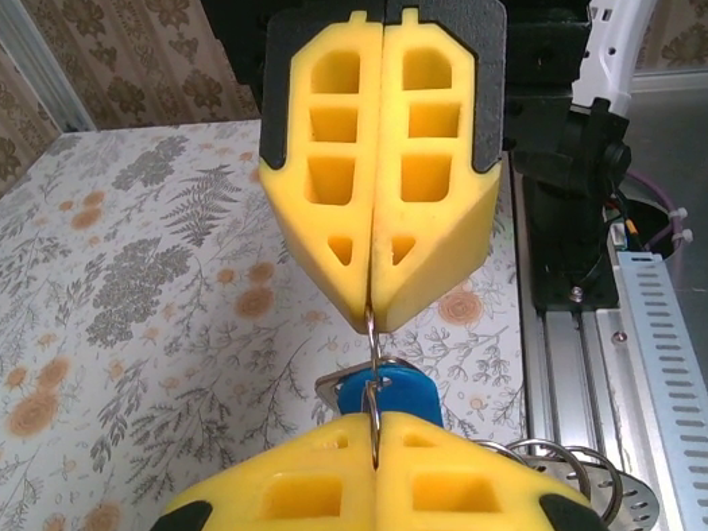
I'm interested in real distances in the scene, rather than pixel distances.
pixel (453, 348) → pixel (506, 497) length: 39.6 cm
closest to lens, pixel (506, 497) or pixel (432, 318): pixel (506, 497)
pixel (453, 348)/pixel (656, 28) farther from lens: pixel (656, 28)
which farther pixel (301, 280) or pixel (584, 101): pixel (301, 280)
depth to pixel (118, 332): 53.5 cm
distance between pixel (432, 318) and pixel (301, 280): 14.2 cm
